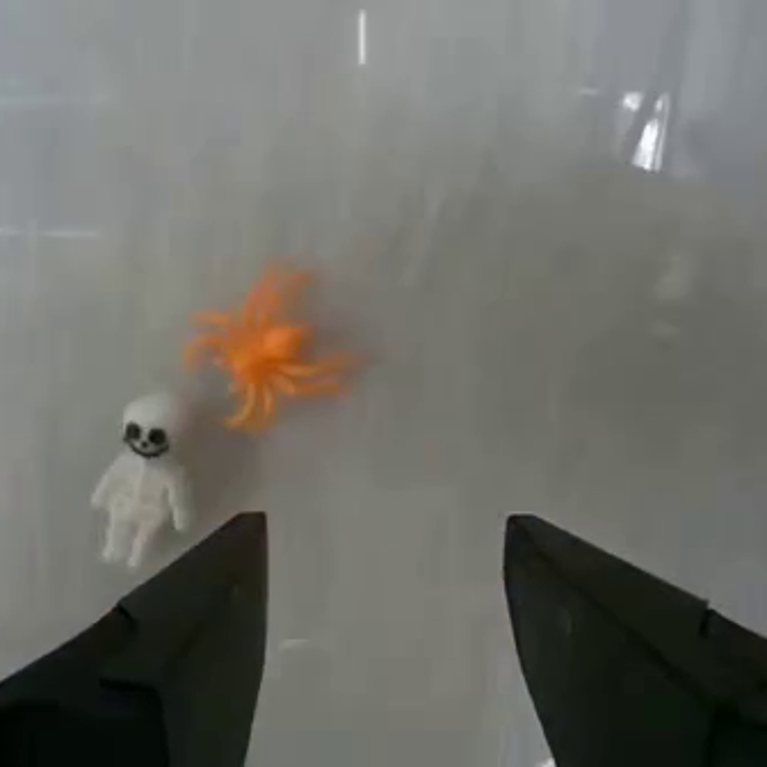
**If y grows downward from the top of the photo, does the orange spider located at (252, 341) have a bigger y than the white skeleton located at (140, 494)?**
No

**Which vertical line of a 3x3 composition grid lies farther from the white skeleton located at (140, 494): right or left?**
Right

